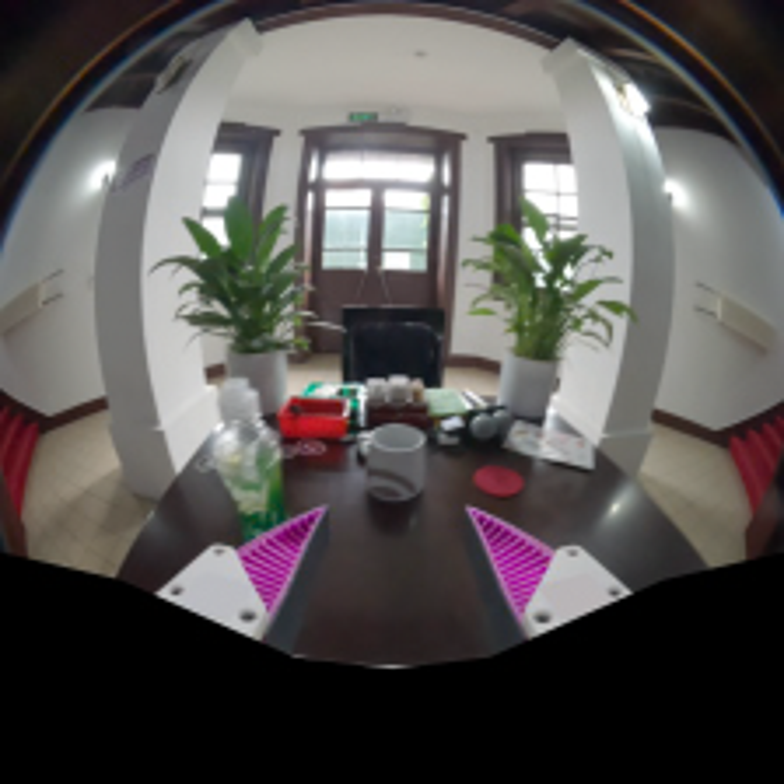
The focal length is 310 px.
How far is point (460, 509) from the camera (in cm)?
43.8
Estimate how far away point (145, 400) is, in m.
1.018
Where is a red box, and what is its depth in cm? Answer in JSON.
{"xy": [316, 421], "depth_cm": 59.3}
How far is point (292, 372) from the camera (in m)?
3.295
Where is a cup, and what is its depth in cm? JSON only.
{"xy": [397, 460], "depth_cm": 42.6}
